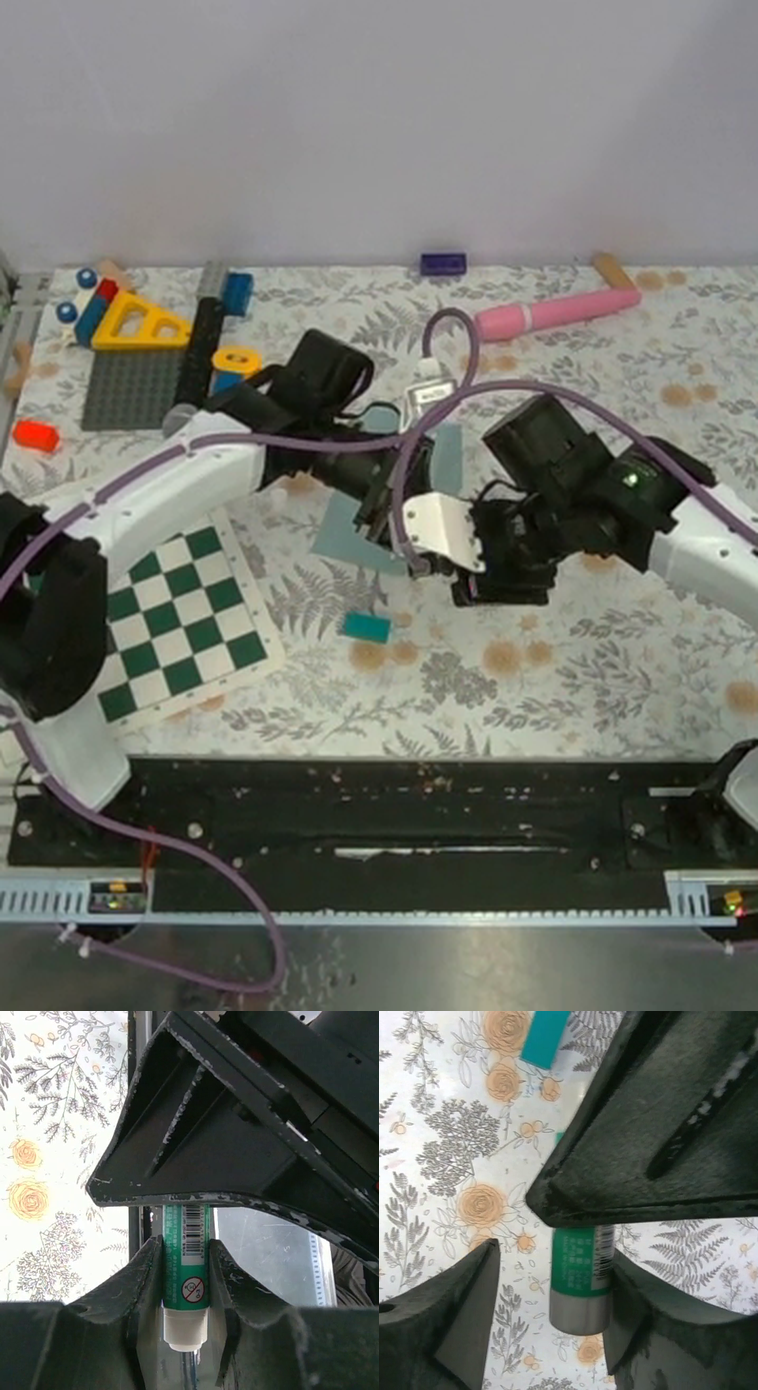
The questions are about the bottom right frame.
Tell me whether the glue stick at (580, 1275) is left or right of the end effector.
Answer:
Right
